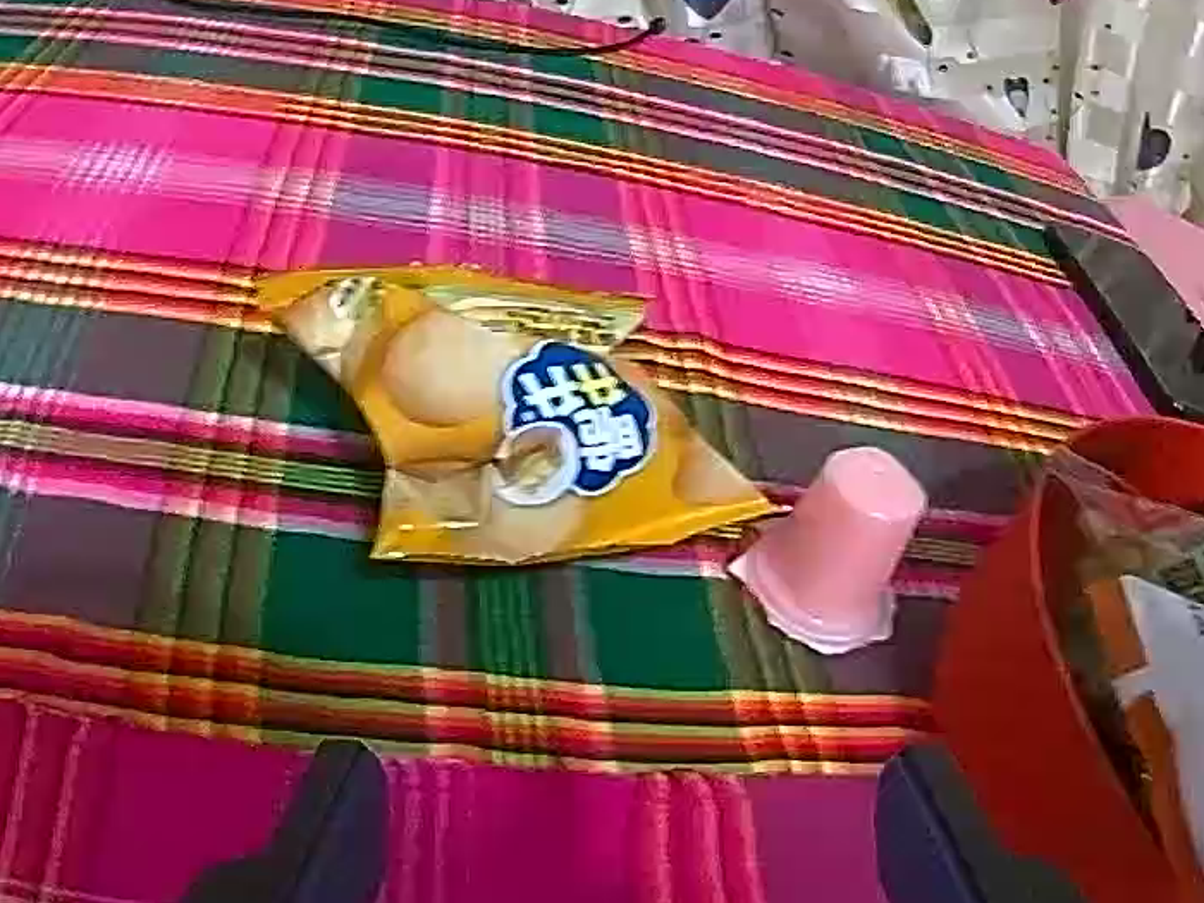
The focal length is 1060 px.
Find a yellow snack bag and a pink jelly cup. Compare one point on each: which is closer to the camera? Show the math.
Yellow snack bag: pixel (494, 418), depth: about 23.0 cm
Pink jelly cup: pixel (838, 539), depth: about 25.5 cm
Comparison: 23.0 < 25.5
Closer: yellow snack bag
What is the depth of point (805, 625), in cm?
26.9
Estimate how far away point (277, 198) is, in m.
0.349
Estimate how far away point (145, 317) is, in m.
0.285
